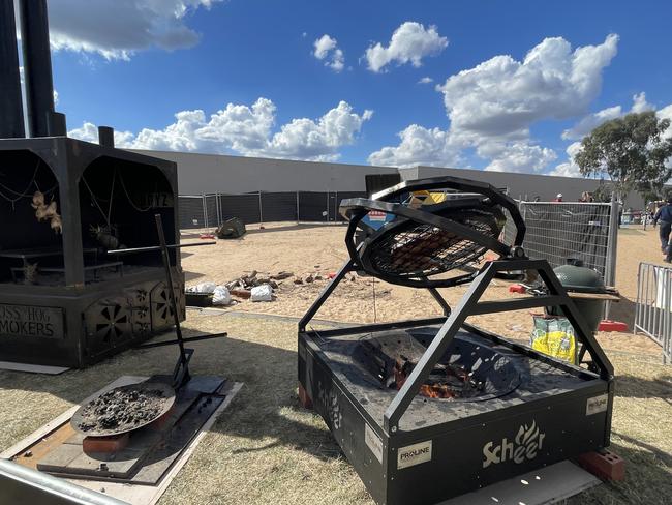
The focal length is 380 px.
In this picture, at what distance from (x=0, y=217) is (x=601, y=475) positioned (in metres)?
6.82

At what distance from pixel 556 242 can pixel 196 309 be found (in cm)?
740

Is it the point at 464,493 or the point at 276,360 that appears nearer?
the point at 464,493

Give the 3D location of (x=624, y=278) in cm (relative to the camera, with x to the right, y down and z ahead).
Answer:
(754, 69, 993)

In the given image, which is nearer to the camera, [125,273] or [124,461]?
[124,461]

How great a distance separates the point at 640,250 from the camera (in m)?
15.1

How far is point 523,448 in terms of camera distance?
208 cm

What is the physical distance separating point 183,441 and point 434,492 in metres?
1.82

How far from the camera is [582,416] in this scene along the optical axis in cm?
222

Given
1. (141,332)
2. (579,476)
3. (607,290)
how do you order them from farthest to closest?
1. (141,332)
2. (607,290)
3. (579,476)

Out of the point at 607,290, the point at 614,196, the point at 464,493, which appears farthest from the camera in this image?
the point at 614,196

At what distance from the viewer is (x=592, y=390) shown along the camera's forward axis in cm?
222

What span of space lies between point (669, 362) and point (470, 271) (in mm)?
2954

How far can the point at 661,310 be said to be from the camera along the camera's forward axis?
482 centimetres

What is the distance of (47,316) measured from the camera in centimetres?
402

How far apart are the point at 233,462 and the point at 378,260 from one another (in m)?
1.68

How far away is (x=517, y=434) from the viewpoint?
2.05 m

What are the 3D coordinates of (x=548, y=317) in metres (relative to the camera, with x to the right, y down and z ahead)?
(2.24, 0.68, 4.02)

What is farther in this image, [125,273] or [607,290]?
[125,273]

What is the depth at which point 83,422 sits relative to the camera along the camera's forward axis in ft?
8.76

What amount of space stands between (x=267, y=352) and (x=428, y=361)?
3109mm

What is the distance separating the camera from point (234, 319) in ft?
19.8

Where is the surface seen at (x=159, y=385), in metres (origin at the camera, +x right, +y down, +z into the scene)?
(-1.50, 1.13, 3.23)
